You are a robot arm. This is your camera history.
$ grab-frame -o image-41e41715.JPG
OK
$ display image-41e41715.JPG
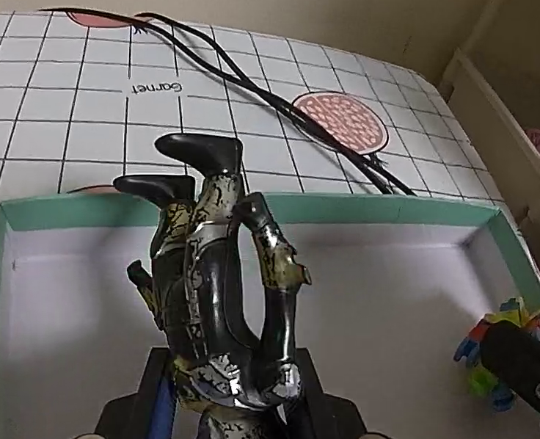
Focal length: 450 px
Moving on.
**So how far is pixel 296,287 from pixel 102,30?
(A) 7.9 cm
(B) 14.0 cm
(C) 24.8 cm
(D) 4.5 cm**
(C)

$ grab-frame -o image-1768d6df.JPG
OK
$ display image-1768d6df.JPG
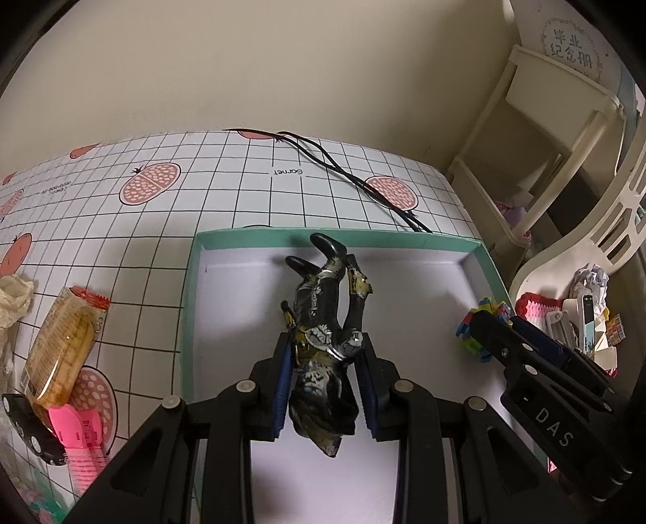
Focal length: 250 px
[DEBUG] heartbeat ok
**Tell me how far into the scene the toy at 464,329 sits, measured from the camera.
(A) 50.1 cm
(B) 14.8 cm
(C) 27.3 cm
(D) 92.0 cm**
(B)

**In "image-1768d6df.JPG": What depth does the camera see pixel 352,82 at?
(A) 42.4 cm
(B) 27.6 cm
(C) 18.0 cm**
(B)

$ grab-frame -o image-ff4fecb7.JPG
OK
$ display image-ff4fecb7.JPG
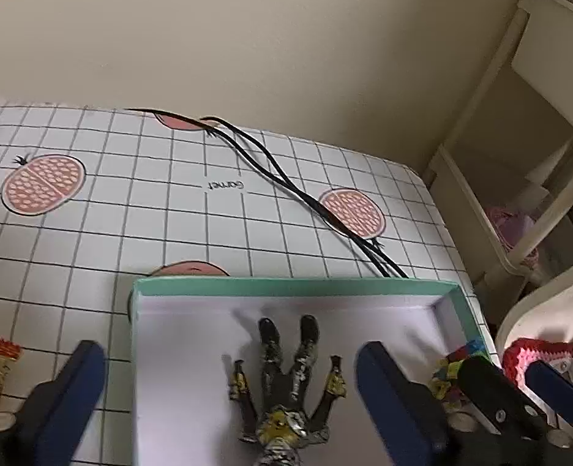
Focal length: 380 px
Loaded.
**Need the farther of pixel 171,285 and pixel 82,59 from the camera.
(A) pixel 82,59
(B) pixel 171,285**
(A)

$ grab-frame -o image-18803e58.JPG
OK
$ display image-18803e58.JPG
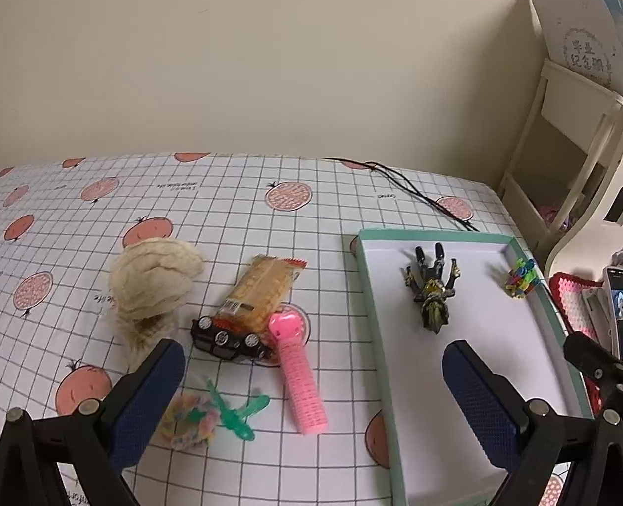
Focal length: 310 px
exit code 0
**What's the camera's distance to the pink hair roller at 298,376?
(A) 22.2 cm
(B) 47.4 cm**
(A)

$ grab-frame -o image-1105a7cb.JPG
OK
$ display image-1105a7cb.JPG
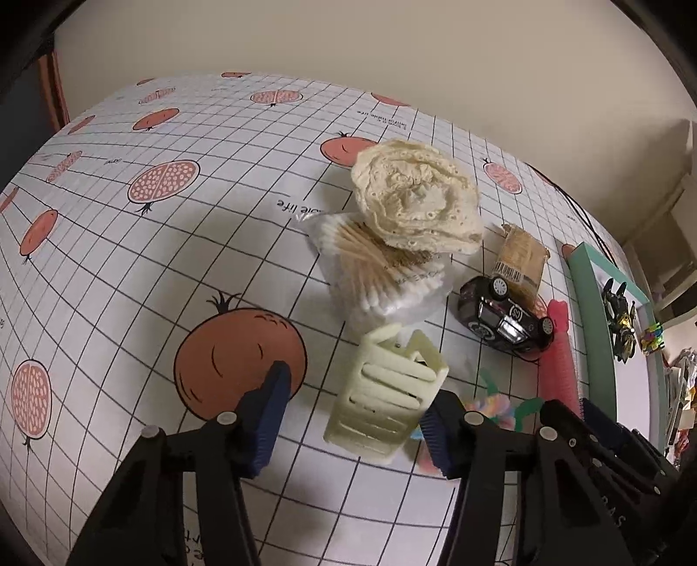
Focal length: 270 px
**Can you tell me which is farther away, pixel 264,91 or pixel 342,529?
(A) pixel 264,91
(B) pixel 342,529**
(A)

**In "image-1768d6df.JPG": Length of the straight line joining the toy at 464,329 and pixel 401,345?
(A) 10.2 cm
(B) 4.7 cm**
(B)

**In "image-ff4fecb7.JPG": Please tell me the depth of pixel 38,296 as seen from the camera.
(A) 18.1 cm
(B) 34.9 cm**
(A)

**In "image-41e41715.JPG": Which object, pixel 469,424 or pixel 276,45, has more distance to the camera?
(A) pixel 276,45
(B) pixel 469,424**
(A)

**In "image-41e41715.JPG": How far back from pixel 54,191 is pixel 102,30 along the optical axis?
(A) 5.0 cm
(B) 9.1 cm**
(B)

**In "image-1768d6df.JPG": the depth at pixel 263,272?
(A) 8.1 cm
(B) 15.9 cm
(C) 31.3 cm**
(B)

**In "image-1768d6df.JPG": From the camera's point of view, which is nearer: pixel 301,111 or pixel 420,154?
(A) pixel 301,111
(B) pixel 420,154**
(A)

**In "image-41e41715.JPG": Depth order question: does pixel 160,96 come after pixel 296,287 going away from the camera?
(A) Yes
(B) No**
(A)

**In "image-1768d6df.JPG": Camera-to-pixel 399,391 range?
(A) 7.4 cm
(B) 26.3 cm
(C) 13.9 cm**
(A)

